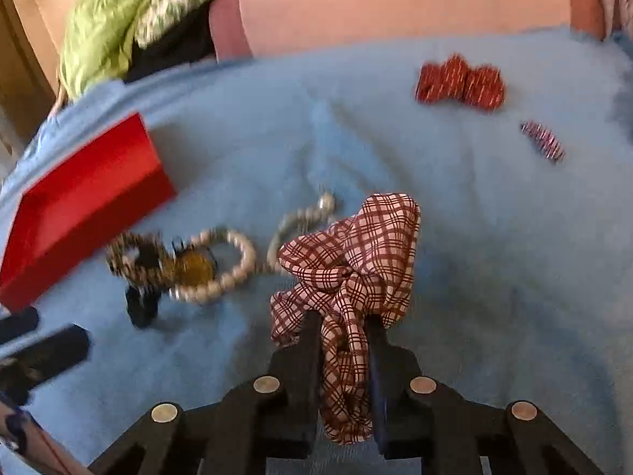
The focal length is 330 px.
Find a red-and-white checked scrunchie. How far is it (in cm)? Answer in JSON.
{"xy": [361, 256], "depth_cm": 12.6}
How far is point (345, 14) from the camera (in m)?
0.50
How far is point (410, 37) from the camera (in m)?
0.50
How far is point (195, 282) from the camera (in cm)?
19.8
